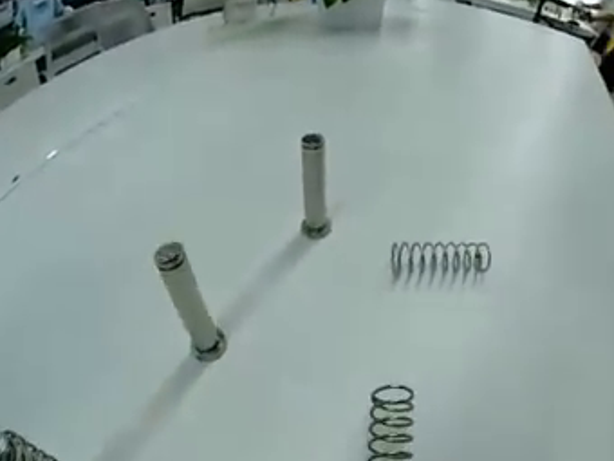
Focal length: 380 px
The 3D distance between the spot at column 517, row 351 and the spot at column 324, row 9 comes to 74.9 centimeters.
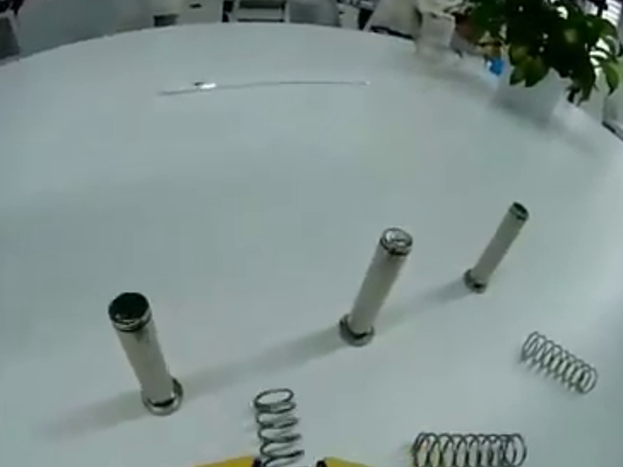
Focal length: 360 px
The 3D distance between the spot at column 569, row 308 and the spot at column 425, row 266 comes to 11.9 centimeters.
